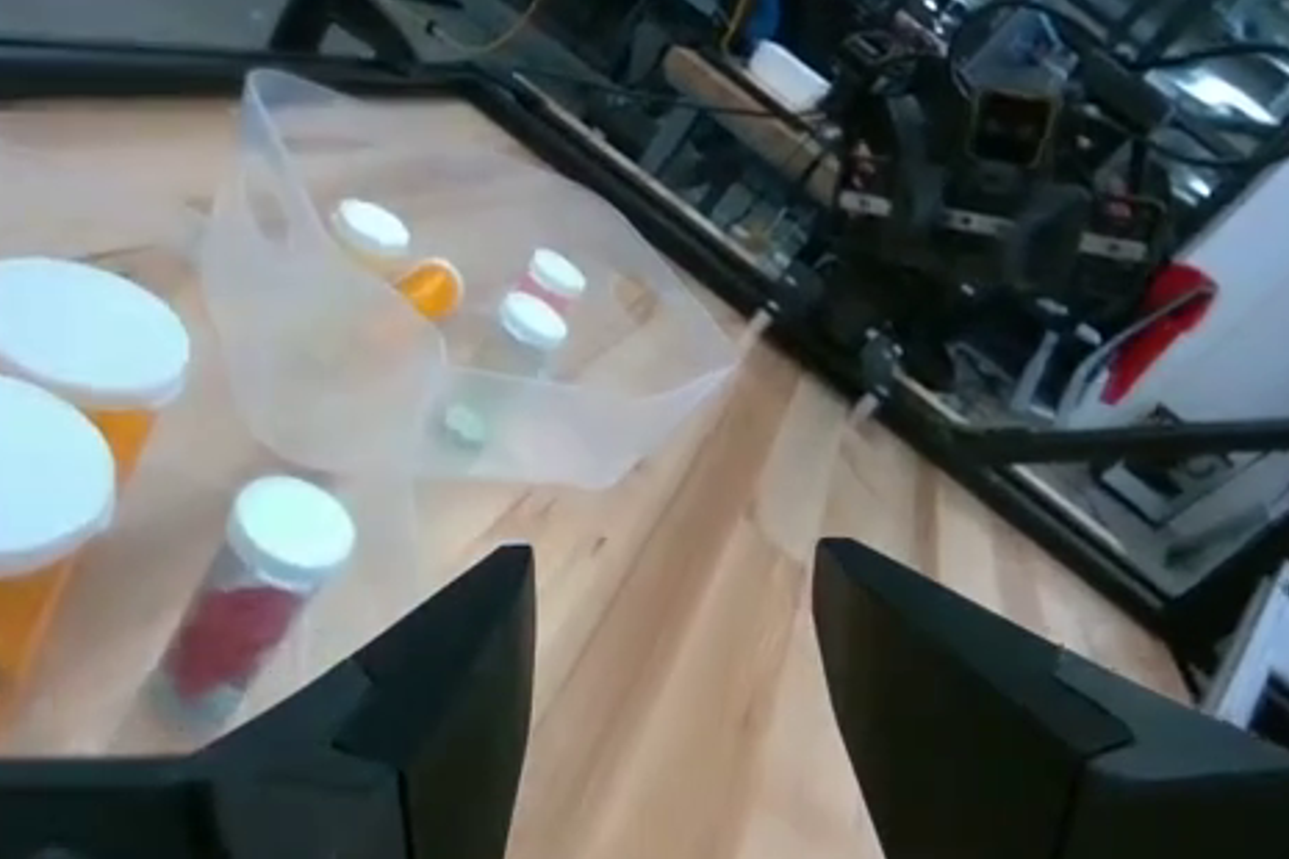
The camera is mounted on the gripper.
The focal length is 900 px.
The width of the bottle at pixel [281, 558] is 0.022 m.
From where the picture was taken, the bottle at pixel [281, 558] is about 0.185 m away.
